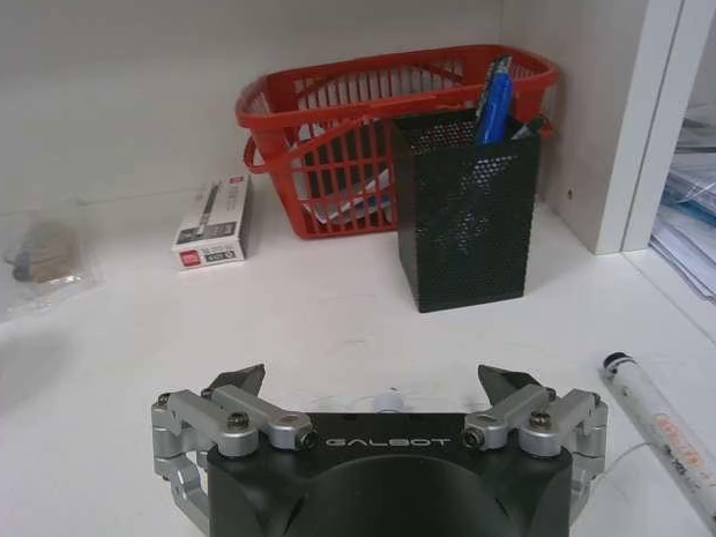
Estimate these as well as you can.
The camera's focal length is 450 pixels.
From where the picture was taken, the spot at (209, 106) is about 48 centimetres away.
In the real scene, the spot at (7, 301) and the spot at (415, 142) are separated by 35 centimetres, point to point.
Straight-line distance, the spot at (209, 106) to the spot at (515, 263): 37 centimetres.
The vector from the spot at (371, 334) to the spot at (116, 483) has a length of 16 centimetres.
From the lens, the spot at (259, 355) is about 29 centimetres away.
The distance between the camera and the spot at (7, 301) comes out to 36 centimetres.
